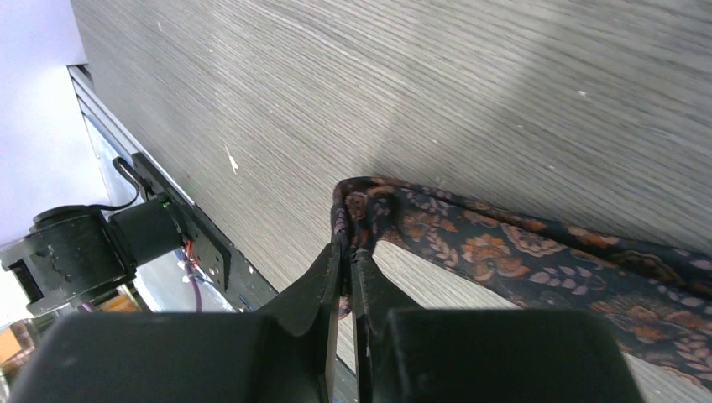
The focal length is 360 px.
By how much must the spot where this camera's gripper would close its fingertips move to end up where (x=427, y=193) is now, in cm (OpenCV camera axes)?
(3.7, -2.4, 1.2)

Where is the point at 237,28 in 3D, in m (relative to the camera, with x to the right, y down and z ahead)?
(-0.068, -0.105, 0.215)

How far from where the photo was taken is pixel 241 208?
0.307m

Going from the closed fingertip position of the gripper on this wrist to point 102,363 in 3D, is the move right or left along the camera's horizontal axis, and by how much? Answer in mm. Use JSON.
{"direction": "left", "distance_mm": 18}

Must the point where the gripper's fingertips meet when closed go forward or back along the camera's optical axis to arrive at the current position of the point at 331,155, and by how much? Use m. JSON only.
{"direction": "forward", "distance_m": 0.052}

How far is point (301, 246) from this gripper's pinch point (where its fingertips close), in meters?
0.119

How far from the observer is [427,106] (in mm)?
148

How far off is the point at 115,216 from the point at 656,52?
429 mm

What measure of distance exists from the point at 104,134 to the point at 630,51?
0.611 metres

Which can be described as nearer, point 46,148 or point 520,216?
point 520,216

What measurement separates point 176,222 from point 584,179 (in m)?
0.384

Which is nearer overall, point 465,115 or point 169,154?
point 465,115

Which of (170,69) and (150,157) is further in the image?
(150,157)

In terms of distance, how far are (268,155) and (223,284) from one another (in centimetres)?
20.4

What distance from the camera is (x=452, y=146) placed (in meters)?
0.148

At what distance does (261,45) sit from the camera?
20.5 centimetres

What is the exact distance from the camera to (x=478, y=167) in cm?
14.4

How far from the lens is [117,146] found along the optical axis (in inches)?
19.64

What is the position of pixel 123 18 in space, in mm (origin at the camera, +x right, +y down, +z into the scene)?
(-204, -168, 321)

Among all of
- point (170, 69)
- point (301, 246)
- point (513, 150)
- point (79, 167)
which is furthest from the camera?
point (79, 167)

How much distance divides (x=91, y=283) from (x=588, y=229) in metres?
0.380

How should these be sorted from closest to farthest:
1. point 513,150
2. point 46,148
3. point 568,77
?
point 568,77 < point 513,150 < point 46,148

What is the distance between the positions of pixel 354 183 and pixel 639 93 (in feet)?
0.371

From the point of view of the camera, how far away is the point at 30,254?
31.3 cm

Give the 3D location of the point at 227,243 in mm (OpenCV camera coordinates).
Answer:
(-122, 36, 358)

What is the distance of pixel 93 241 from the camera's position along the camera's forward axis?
33.5 cm

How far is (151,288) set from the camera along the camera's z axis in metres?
0.719
